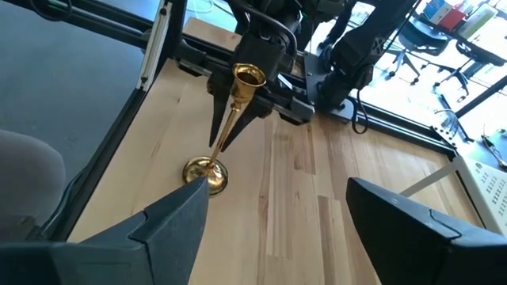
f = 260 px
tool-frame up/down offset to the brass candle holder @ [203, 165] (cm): down 11
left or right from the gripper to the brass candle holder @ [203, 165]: left
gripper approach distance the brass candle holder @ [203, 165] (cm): 25
